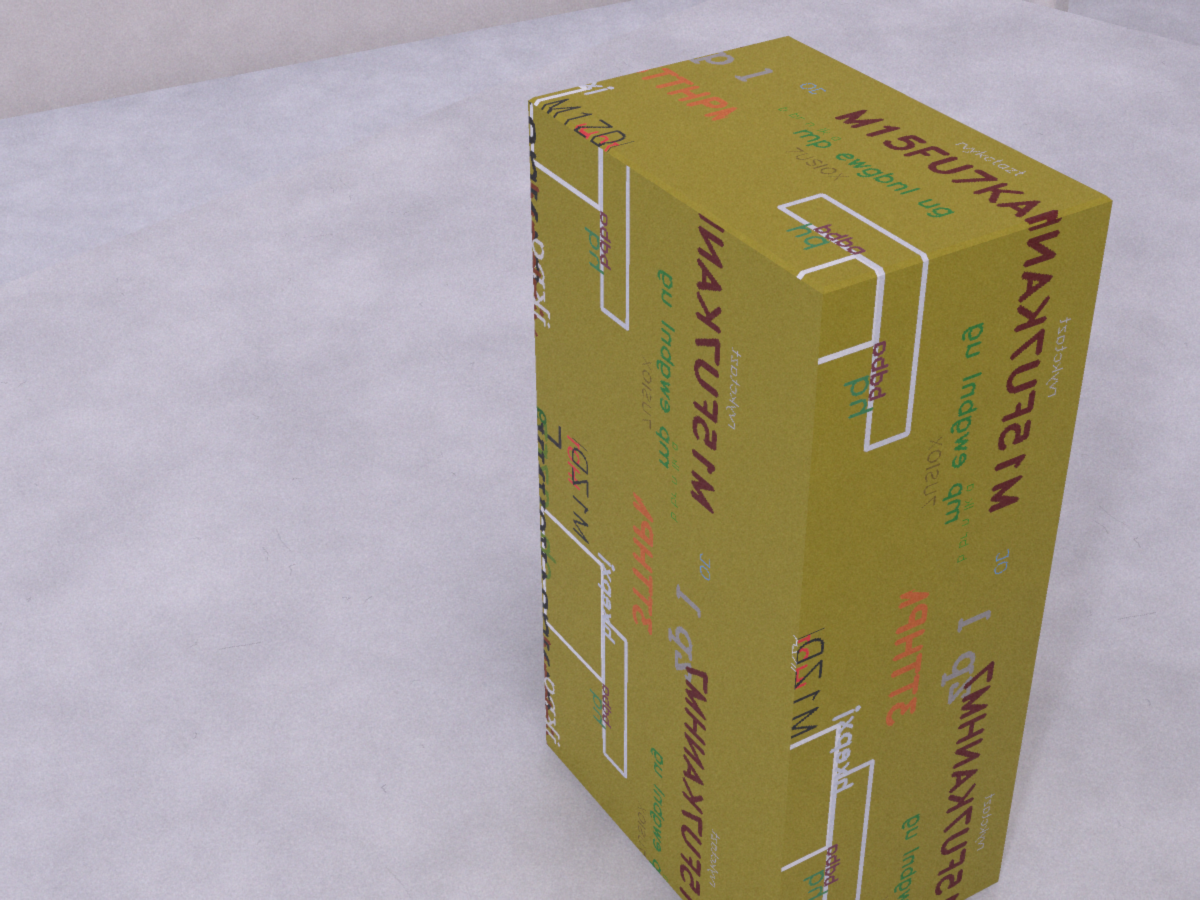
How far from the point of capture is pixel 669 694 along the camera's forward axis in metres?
0.36

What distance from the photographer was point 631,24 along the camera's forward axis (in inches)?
101.70

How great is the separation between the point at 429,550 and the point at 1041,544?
205 mm

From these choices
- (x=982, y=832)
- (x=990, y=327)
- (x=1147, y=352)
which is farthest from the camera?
(x=1147, y=352)

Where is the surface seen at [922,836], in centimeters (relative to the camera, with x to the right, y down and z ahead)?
(6.6, 7.9, 36.8)

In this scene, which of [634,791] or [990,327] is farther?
[634,791]

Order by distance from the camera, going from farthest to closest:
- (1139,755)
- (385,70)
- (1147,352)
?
(385,70) > (1147,352) > (1139,755)

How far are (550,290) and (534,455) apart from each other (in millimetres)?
184

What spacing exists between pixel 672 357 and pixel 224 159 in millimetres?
1966

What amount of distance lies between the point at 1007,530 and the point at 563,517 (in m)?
0.10

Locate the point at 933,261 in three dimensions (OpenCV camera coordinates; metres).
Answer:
(0.053, -0.030, 0.286)

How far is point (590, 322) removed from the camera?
34.6cm

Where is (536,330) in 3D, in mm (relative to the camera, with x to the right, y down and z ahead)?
(-13, -24, 368)

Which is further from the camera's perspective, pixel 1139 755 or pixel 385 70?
pixel 385 70

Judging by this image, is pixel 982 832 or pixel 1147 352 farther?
pixel 1147 352

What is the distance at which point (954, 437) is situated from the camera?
1.020 ft

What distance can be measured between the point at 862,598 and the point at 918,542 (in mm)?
14

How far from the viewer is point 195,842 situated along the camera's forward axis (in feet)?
1.33

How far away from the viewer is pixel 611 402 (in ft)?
1.14

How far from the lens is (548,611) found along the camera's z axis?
406mm

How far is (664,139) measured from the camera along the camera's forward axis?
32.4 centimetres

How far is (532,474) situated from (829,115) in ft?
0.71

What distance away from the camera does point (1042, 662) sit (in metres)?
0.46
